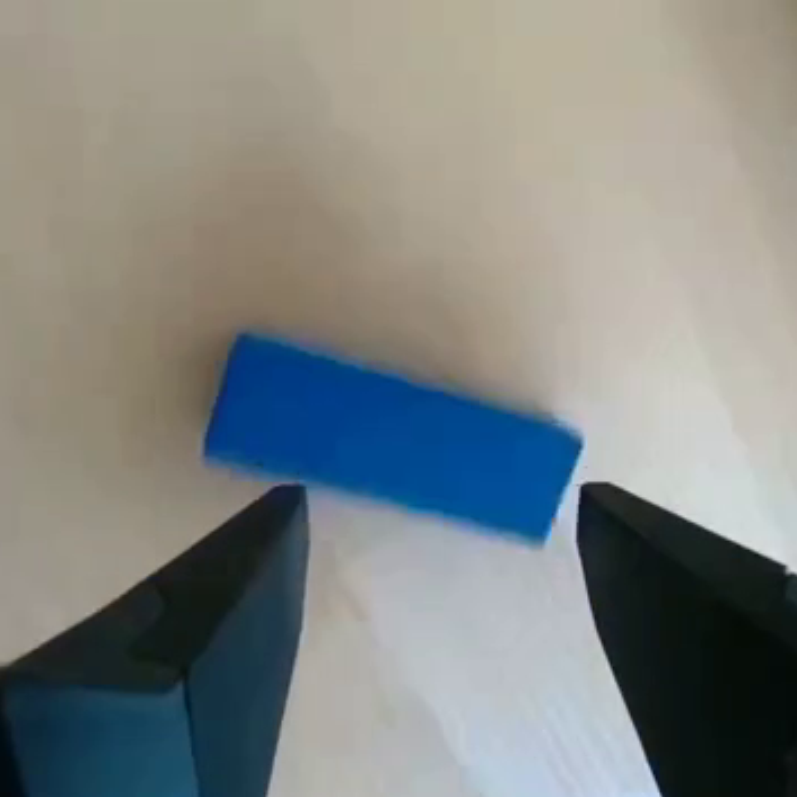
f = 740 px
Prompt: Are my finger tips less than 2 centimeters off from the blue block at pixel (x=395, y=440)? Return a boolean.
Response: False

